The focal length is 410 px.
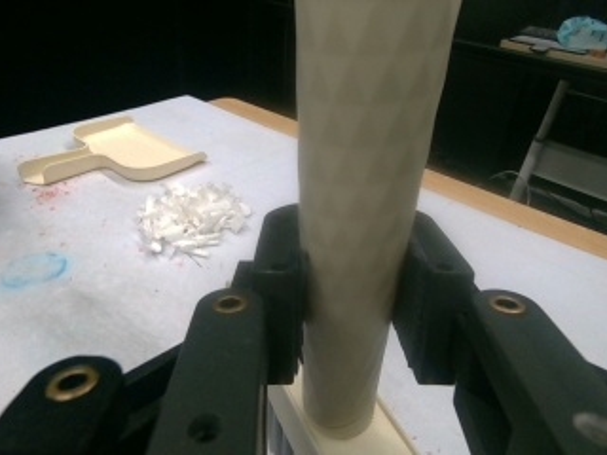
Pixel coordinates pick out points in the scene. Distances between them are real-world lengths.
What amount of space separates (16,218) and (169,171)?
16.5cm

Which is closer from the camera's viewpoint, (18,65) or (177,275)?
(177,275)

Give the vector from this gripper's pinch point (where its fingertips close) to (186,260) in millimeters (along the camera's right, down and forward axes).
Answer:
(-117, 24, 266)

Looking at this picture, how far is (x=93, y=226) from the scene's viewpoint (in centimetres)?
41.0

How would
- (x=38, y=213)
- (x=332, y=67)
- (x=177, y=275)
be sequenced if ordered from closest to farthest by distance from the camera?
1. (x=332, y=67)
2. (x=177, y=275)
3. (x=38, y=213)

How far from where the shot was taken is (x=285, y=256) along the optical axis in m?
0.081

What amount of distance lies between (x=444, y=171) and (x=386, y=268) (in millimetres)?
2044

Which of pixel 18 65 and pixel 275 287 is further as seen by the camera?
pixel 18 65

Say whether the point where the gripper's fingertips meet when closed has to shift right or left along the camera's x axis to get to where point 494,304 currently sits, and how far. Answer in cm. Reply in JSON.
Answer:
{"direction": "right", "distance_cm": 2.2}

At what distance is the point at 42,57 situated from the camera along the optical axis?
107.1 centimetres

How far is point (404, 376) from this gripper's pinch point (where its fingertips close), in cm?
21.1

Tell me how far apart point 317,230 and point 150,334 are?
10.49 inches

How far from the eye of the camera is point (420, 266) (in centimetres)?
7.8

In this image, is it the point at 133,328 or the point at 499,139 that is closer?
the point at 133,328

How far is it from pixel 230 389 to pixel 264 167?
503mm

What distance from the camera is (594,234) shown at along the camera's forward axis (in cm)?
50.2

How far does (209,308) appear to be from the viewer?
0.070 meters

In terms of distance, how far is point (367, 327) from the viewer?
0.299ft

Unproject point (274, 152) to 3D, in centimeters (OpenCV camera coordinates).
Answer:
(-4.1, -10.6, 58.3)

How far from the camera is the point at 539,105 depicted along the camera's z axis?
1.501 meters

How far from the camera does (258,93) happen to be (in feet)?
5.660

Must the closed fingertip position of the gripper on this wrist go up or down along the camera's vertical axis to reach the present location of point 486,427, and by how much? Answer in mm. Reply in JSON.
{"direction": "down", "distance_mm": 27}

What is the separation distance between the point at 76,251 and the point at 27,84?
3.079 ft

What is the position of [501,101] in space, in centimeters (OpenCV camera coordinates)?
(79.2, -50.4, 162.5)

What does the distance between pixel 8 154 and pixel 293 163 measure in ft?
1.173

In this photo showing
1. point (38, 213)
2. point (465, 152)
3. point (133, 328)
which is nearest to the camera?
point (133, 328)

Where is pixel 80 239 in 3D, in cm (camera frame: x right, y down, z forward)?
(-21.0, 1.2, 39.2)
